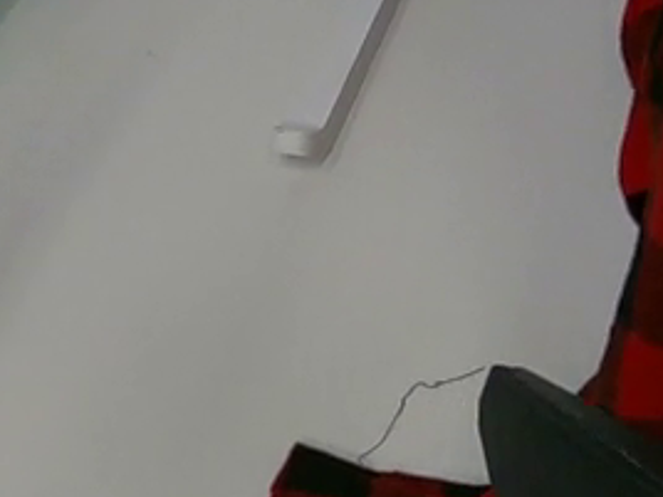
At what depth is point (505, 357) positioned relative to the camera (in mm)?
508

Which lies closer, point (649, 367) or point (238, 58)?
point (649, 367)

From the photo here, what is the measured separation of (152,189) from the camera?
2.060 feet

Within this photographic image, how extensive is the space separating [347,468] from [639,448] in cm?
39.0

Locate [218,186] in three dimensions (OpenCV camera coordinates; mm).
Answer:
(-73, -39, 616)

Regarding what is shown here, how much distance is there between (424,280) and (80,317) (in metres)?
0.211

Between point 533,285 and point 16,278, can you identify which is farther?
point 16,278

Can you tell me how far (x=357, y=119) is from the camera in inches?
24.33

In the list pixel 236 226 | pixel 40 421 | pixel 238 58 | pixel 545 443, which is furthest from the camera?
pixel 238 58

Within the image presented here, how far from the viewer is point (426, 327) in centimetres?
52.7

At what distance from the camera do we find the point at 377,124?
61.1 cm

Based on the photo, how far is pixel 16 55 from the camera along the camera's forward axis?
0.738 metres

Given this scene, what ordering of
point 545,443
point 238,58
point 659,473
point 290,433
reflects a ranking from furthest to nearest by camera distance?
point 238,58 → point 290,433 → point 545,443 → point 659,473

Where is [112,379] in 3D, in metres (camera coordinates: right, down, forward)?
(-0.128, 0.076, 0.555)

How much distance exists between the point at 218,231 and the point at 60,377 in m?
0.131

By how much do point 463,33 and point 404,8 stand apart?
5.0 cm

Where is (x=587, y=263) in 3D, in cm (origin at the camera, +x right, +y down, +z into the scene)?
(13.3, 0.8, 52.7)

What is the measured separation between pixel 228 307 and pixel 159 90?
0.195 meters

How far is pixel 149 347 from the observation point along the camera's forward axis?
562mm

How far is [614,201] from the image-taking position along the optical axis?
543mm

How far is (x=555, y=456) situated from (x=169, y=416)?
434mm

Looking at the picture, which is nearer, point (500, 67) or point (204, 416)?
point (204, 416)

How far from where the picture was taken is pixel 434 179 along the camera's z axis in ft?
1.903
